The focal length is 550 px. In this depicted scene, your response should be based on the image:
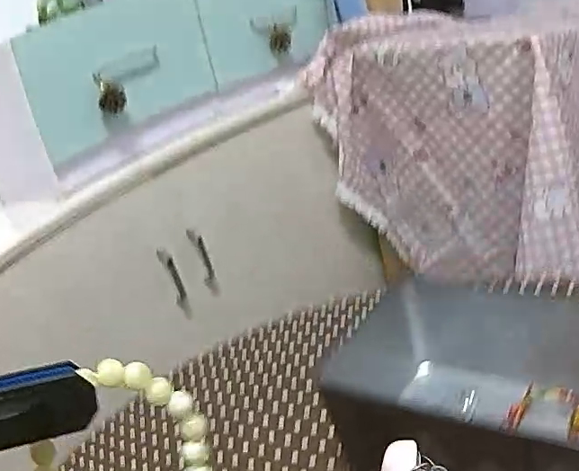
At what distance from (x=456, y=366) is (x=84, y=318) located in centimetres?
65.1

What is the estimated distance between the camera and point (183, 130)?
104.7 centimetres

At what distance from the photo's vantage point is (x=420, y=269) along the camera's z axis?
1188 millimetres

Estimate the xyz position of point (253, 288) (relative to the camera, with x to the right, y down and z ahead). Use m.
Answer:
(-0.069, 0.098, 1.063)

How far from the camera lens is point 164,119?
1.010 m

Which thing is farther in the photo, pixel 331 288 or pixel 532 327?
pixel 331 288

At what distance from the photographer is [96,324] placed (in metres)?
0.829

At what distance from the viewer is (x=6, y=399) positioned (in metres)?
0.145

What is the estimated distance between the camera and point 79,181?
2.988ft

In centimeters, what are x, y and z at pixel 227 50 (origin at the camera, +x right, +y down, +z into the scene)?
(-13.7, -37.6, 108.4)

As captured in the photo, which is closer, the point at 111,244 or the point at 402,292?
the point at 402,292

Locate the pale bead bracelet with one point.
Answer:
(162,469)

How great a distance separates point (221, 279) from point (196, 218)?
12.4cm

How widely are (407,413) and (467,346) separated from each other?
98mm

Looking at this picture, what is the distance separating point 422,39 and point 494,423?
992 millimetres

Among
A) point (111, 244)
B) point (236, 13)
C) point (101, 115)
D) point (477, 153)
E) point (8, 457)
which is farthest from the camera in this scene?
point (236, 13)

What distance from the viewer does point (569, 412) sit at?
0.256m

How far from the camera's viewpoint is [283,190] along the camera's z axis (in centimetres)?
110.3
